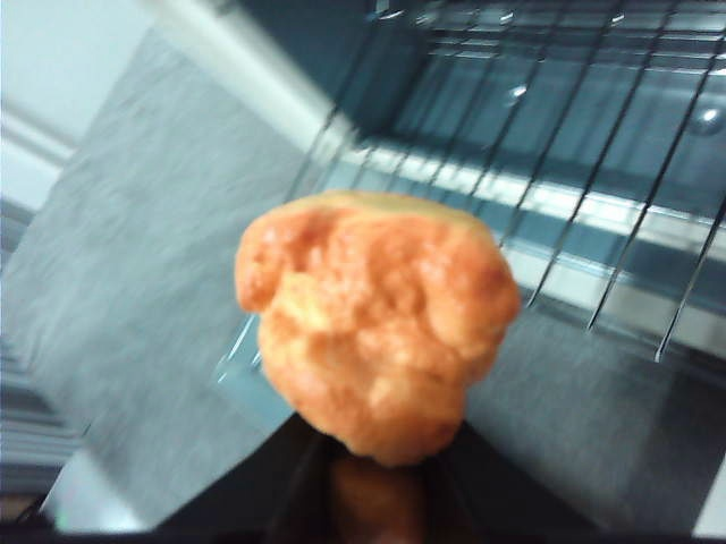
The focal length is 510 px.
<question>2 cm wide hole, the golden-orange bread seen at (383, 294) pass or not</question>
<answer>no</answer>
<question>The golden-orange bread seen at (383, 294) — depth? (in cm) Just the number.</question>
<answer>8.1</answer>
